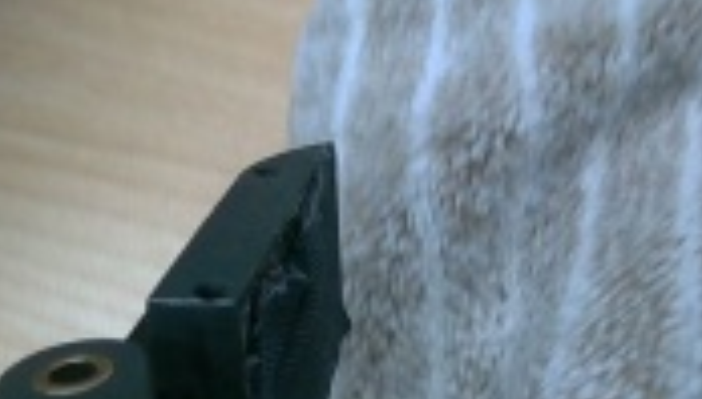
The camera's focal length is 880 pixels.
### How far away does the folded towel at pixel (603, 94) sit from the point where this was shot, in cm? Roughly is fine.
About 15 centimetres

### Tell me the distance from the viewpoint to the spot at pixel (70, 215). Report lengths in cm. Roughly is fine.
About 19 centimetres

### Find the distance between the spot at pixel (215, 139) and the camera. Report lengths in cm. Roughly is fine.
About 20 centimetres

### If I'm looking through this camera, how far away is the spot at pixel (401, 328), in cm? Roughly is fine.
About 14 centimetres

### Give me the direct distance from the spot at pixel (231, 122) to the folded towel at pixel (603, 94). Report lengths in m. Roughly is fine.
About 0.08 metres

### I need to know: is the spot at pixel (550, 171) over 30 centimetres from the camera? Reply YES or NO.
NO

